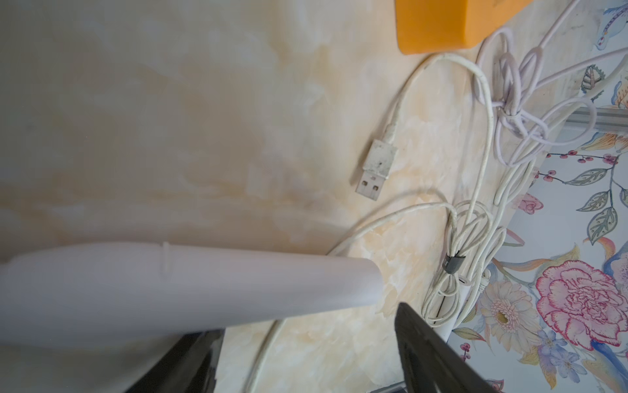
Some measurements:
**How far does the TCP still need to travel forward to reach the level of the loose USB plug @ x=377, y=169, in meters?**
0.045 meters

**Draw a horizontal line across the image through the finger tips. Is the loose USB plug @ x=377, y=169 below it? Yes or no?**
No

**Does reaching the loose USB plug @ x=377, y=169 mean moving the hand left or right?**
Right

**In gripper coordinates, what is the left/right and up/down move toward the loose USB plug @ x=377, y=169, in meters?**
Right: 0.034 meters, then up: 0.046 meters

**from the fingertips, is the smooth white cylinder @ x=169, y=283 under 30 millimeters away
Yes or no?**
No

